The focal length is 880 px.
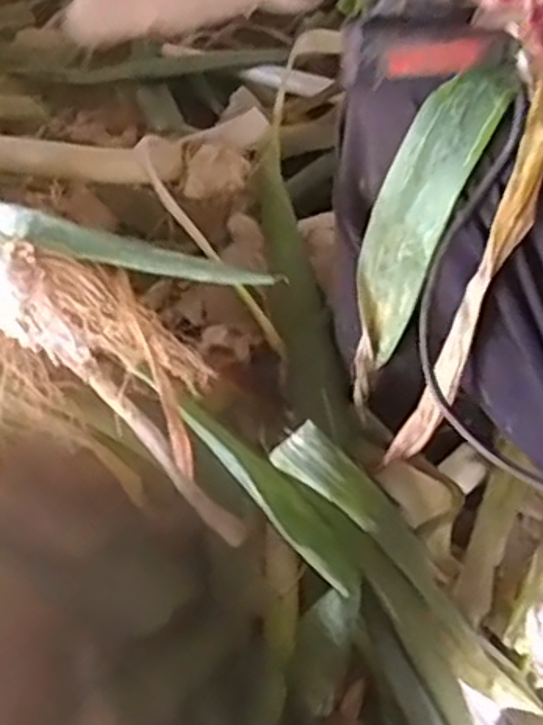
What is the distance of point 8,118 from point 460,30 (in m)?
0.590

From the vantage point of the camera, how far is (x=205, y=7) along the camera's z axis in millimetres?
364

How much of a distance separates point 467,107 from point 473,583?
38.9cm

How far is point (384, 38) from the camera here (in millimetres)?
373

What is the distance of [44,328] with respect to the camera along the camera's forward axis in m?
0.452

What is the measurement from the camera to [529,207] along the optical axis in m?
0.414

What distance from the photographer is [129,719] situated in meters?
0.617

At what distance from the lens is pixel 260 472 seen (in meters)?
0.548

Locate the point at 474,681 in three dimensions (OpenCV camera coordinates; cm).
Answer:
(14.0, 21.5, 62.1)

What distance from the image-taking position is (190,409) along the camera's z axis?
1.793 feet

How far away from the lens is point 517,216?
16.32 inches

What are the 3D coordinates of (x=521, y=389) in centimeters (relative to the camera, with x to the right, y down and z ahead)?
(12.9, 1.3, 45.0)

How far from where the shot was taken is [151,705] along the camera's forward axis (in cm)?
62.0

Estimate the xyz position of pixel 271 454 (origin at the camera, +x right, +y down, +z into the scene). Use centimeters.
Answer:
(0.1, 5.4, 54.4)
